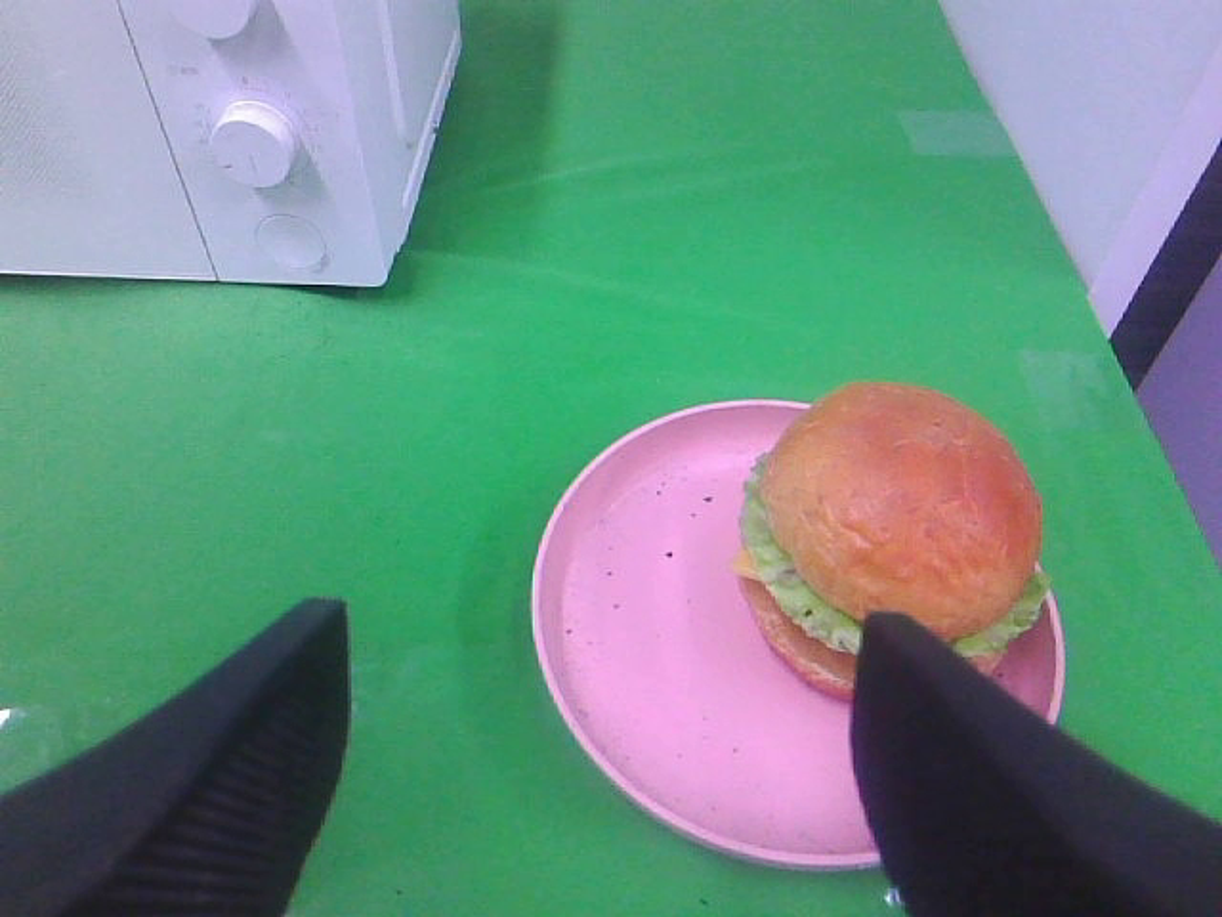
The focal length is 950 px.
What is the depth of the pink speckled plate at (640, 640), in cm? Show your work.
True size ≈ 18.8 cm
Opposite edges: (652, 423), (723, 850)
Size in the image = sqrt((723 - 652)^2 + (850 - 423)^2) = 433 px
Distance from the camera = focal length * true size / size in the image = 950 * 18.8 / 433 = 41.2 cm
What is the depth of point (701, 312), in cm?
54.2
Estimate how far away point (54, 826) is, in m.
0.068
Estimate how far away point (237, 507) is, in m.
0.447
